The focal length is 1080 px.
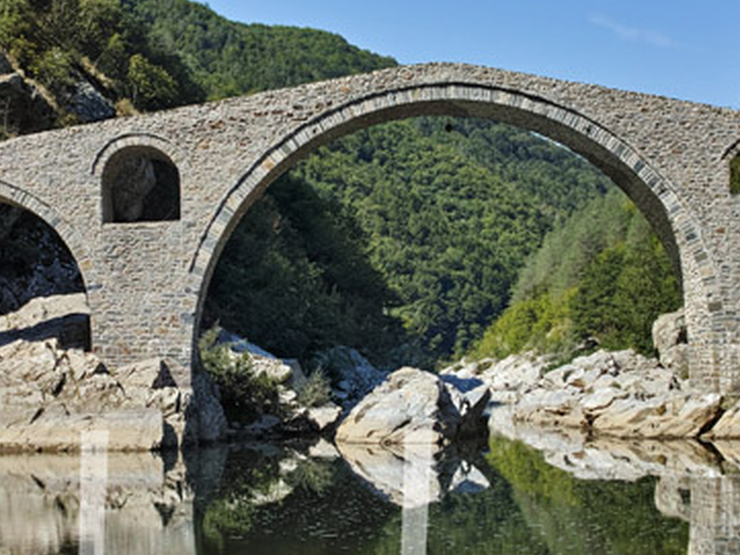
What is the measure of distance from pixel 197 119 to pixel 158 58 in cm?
1634

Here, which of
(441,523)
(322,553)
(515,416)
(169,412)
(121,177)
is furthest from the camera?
(515,416)

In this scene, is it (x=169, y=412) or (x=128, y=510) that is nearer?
(x=128, y=510)

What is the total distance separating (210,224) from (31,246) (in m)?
6.82

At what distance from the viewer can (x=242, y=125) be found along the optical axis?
68.9 ft

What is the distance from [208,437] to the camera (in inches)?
783

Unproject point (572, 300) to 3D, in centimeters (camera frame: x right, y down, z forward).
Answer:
(925, 106, 4889)

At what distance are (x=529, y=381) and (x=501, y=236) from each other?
1452 inches

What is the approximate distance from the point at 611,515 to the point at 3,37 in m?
21.5

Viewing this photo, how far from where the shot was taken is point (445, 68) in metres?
21.1

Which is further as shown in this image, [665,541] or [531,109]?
[531,109]

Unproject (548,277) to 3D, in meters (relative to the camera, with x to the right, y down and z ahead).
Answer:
(10.73, 0.06, 64.73)

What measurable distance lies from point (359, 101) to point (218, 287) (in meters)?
10.4

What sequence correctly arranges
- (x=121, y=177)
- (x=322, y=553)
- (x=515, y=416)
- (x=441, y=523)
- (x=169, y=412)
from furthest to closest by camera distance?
(x=515, y=416), (x=121, y=177), (x=169, y=412), (x=441, y=523), (x=322, y=553)

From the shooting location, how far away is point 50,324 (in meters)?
22.5

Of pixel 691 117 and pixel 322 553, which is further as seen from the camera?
pixel 691 117

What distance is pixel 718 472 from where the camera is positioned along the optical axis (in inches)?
543

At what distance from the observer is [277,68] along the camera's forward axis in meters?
68.6

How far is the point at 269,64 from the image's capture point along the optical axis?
227ft

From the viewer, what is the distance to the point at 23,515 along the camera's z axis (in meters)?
10.4

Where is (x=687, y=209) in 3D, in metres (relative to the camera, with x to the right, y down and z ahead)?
(6.06, -1.27, 20.54)

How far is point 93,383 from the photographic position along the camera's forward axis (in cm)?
1871

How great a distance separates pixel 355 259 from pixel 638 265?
1063 cm
